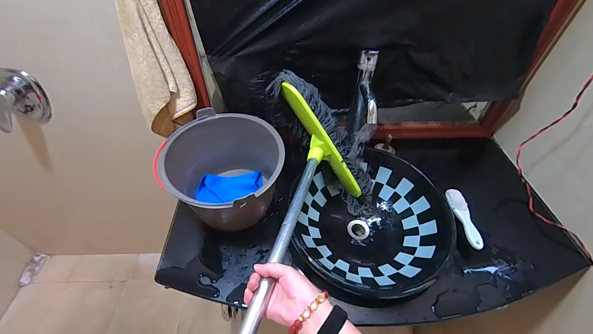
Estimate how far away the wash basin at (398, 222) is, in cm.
69.9
